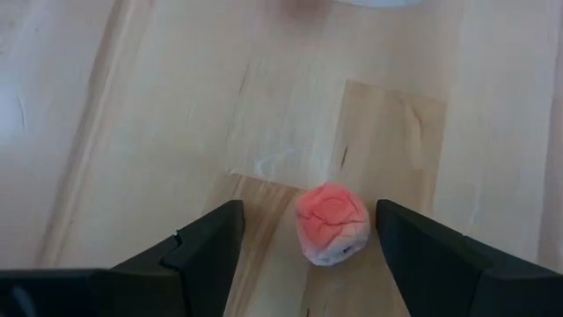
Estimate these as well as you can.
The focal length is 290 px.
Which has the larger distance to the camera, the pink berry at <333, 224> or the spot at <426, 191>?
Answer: The spot at <426, 191>.
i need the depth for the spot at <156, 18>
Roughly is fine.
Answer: Approximately 118 millimeters.
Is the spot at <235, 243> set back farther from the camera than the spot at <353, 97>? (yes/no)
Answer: No.
